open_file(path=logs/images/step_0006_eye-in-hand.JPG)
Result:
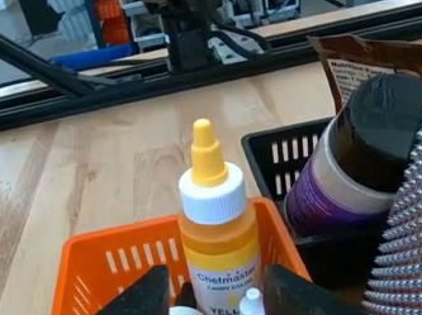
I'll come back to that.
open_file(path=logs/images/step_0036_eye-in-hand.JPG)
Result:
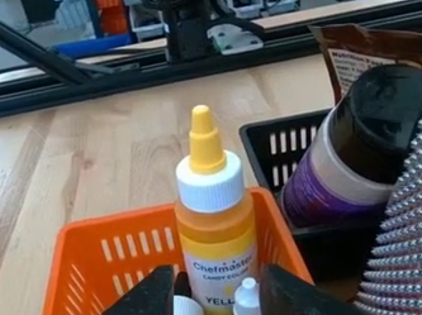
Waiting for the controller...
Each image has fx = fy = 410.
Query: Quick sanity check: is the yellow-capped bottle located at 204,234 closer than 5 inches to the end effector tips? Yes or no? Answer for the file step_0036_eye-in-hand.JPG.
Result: yes
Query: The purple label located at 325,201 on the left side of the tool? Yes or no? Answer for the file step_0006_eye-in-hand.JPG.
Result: no
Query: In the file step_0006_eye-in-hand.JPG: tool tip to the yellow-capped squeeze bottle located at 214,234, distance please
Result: 2.4 inches
